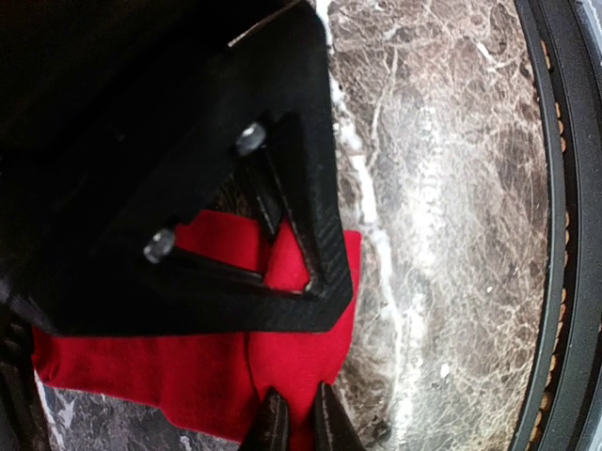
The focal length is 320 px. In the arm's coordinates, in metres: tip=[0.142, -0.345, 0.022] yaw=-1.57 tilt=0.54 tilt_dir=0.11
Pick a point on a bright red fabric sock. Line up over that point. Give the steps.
Bright red fabric sock: pixel (208, 381)
Where the gripper would land: (300, 394)
Gap right in the picture ~ -0.032 m
Gap up in the picture ~ 0.000 m
Picture right, in the arm's axes = (cos(yaw), sin(yaw)) = (cos(-1.57), sin(-1.57)) = (0.001, -1.000)
Picture up, in the arm's axes = (-sin(yaw), cos(yaw)) = (1.000, 0.001)
Move = gap right * picture right + gap up * picture up = -0.032 * (0.001, -1.000) + 0.000 * (1.000, 0.001) = (0.000, 0.032) m
Goal = tip + move = (0.142, -0.345) + (0.000, 0.032) = (0.142, -0.313) m
Distance to move = sqrt(0.000**2 + 0.032**2) = 0.032 m
Lined up before the move (within 0.02 m)? 0.032 >= 0.02, so no
